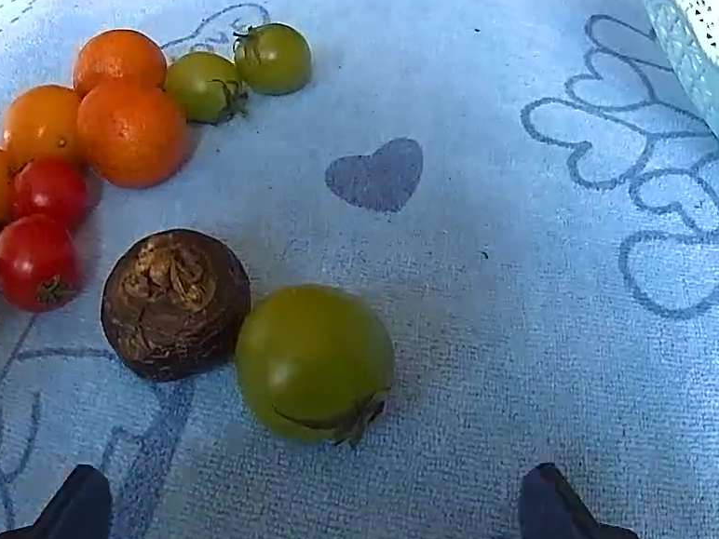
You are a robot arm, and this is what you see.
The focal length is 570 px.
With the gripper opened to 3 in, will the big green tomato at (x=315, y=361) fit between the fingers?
Yes
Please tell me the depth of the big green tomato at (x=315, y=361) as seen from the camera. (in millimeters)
115 mm
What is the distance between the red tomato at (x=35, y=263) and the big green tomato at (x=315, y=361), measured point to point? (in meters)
0.087 m
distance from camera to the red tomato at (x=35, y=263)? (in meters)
0.147 m
